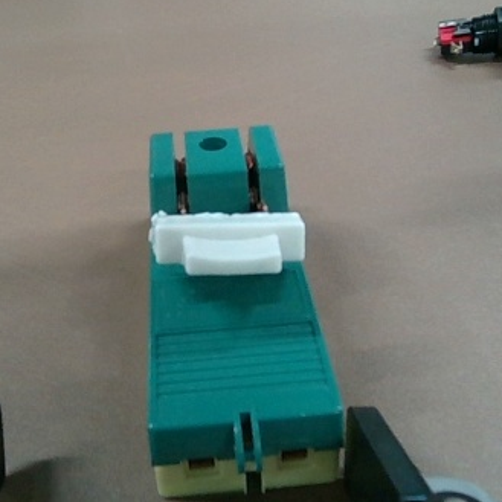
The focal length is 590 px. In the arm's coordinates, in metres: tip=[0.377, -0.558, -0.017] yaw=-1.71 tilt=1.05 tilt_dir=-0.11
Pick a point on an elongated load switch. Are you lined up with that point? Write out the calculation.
Elongated load switch: at (241, 337)
Where the gripper would land if lowered vertically: (175, 440)
Gap right in the picture: about 0.020 m
Gap up in the picture: about 0.004 m
Picture right, in the arm's axes = (cos(yaw), sin(yaw)) = (cos(-1.71), sin(-1.71)) = (-0.139, -0.990)
Picture up, in the arm's axes = (-sin(yaw), cos(yaw)) = (0.990, -0.139)
Move = gap right * picture right + gap up * picture up = 0.020 * (-0.139, -0.990) + 0.004 * (0.990, -0.139) = (0.001, -0.020) m
New position = tip + move = (0.377, -0.558) + (0.001, -0.020) = (0.378, -0.578) m
Length of the move = sqrt(0.001^2 + (-0.020)^2) = 0.02002 m
Lined up (within 0.02 m)? 0.02002 >= 0.02, so no
